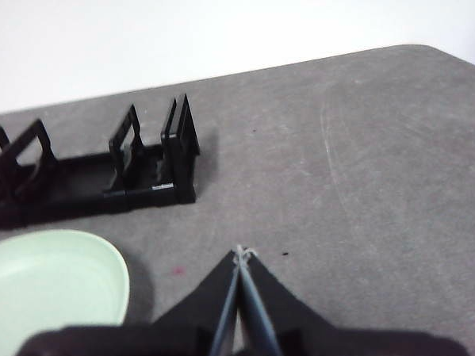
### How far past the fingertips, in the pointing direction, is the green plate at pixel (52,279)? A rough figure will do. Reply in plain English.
The forward offset of the green plate from the gripper's fingertips along the approach axis is 14 centimetres.

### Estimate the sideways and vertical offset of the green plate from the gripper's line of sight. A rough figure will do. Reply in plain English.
The sideways and vertical offset from the gripper's axis to the green plate is 16 centimetres to the left and 11 centimetres down.

